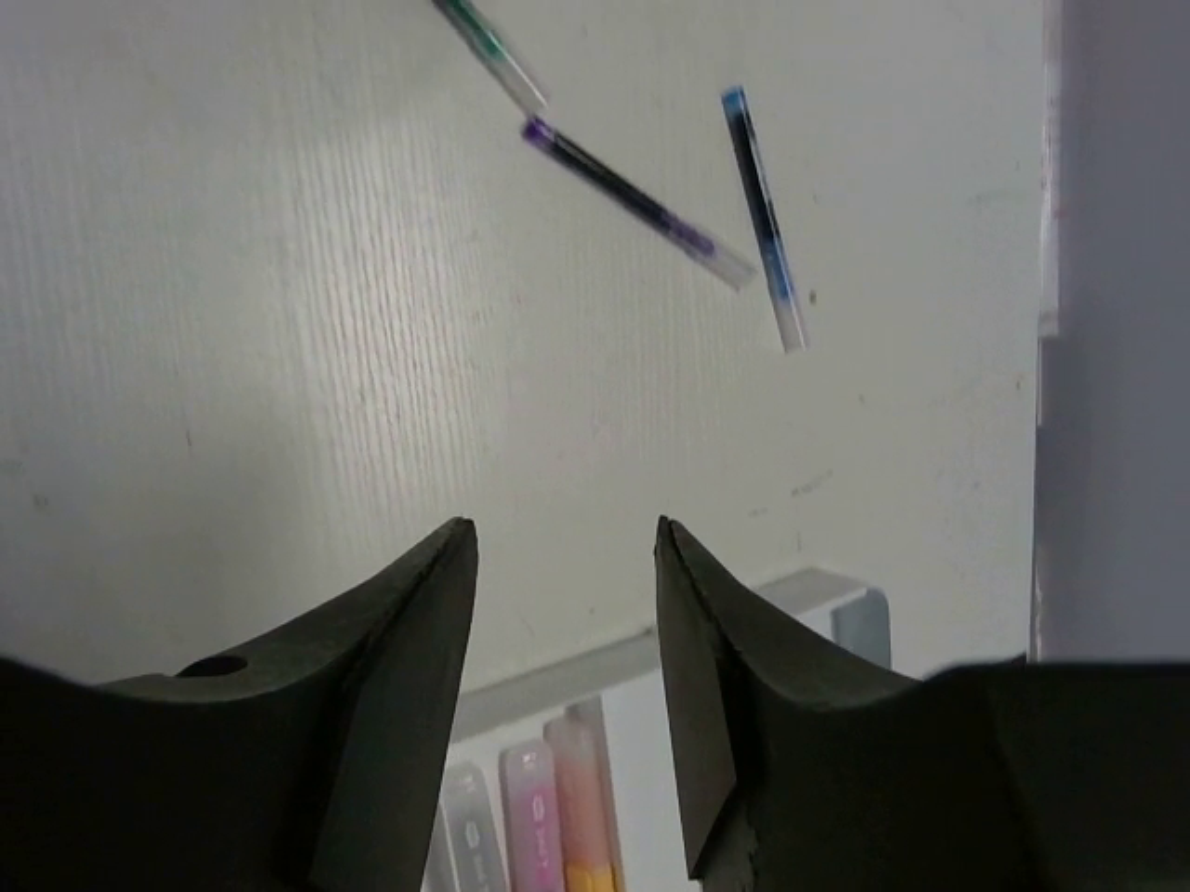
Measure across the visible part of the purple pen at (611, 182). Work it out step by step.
Actual size ≈ 14.1 cm
Edge pixels: (526, 122), (747, 279)
Size in pixels = √((747 - 526)² + (279 - 122)²) = 271 px
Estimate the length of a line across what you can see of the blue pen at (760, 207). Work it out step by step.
Actual size ≈ 14.2 cm
Edge pixels: (730, 90), (797, 348)
Size in pixels = √((797 - 730)² + (348 - 90)²) = 267 px
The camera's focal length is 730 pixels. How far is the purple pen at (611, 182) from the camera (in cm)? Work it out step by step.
Distance = focal length × actual size / size in pixels = 730 × 14.1 / 271 = 38.0 cm
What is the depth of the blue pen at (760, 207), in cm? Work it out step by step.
Distance = focal length × actual size / size in pixels = 730 × 14.2 / 267 = 38.8 cm
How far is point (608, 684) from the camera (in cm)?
33.7
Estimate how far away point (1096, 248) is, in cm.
51.3
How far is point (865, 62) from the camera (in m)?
0.420
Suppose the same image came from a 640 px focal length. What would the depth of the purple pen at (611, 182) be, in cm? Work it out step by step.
Distance = focal length × actual size / size in pixels = 640 × 14.1 / 271 = 33.3 cm
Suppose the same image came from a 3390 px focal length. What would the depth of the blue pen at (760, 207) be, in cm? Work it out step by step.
Distance = focal length × actual size / size in pixels = 3390 × 14.2 / 267 = 180.3 cm
